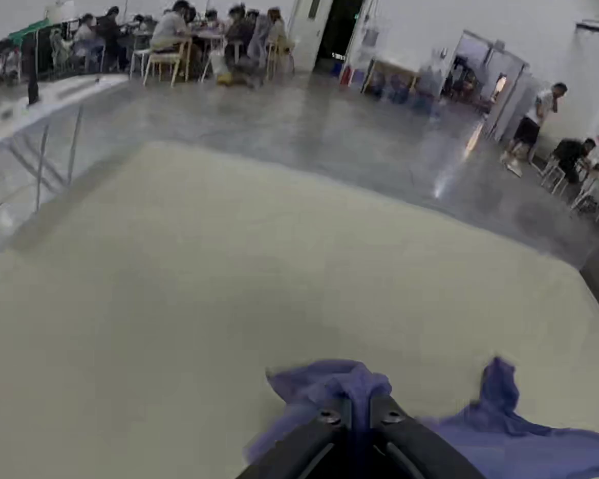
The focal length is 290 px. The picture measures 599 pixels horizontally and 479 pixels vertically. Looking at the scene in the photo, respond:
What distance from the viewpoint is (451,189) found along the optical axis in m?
2.426

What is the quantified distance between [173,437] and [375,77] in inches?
238.81

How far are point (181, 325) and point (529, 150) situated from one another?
6.913 meters

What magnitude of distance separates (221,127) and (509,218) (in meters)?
2.815

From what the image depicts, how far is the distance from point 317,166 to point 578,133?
7.366 meters

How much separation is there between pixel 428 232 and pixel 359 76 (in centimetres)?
568.8

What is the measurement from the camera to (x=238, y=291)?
21.74 inches

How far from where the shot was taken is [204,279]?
561 mm

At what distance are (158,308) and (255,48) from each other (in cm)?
404.4

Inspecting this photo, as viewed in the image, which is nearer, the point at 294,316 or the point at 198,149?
the point at 294,316

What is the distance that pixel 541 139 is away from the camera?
15.118ft

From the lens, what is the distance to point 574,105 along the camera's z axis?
4.308 meters

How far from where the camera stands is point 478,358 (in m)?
0.496

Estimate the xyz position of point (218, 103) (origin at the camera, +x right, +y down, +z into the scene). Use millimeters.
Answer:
(-953, -1532, 3048)

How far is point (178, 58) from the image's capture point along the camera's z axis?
3410 millimetres

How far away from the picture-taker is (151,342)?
0.438m

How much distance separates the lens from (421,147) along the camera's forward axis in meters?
3.229

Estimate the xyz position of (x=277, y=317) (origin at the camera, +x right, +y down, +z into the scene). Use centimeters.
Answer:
(-4.2, 14.1, 52.0)

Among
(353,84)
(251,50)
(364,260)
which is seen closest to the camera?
(364,260)

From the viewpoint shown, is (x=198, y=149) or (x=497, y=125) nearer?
(x=198, y=149)

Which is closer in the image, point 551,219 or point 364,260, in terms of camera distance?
point 364,260

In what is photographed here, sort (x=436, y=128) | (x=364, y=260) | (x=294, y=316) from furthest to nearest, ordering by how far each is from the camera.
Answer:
(x=436, y=128)
(x=364, y=260)
(x=294, y=316)

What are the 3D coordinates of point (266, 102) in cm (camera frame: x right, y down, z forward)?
(-44.2, -165.0, 331.8)
